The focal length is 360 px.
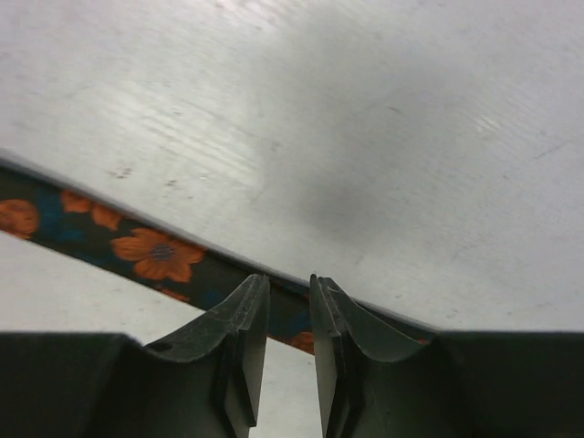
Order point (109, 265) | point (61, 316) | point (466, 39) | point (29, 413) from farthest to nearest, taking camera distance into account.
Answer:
point (61, 316), point (109, 265), point (466, 39), point (29, 413)

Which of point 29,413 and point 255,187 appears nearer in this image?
point 29,413

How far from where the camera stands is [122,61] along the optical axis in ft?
0.531

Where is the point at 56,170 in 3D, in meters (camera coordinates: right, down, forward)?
(-0.122, -0.025, 0.185)

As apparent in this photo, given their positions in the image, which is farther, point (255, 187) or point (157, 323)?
point (157, 323)

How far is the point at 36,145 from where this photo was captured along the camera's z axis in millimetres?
180

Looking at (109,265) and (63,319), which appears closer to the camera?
(109,265)

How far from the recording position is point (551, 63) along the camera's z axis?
6.23 inches

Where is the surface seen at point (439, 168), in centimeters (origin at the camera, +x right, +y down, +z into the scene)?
(7.5, -2.5, 18.0)

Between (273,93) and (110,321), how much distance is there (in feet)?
0.576

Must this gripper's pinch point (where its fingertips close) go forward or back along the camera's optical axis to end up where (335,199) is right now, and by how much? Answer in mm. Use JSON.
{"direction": "forward", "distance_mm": 40}

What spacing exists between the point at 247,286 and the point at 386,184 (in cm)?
10.0

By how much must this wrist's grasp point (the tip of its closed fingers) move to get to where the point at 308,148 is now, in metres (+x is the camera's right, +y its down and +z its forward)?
(0.012, -0.053, 0.028)

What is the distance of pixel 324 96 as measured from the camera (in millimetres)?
167

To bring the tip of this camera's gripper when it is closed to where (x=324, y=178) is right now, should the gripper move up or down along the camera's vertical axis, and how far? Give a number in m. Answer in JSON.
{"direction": "up", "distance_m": 0.039}

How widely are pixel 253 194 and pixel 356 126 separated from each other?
0.205 feet

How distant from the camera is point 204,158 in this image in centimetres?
18.1

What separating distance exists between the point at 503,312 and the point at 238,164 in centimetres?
18.2

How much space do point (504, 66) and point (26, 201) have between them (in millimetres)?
237

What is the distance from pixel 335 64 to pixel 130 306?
0.183 meters

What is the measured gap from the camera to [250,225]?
0.197 meters

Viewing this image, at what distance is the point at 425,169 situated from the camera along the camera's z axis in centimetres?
18.1

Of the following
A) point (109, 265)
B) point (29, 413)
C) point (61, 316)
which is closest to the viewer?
point (29, 413)

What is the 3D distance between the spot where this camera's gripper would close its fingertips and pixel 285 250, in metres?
0.054

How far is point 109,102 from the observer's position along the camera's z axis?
6.69 inches

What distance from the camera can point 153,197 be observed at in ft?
0.625

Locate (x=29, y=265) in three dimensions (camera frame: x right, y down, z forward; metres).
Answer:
(-0.155, 0.028, 0.211)
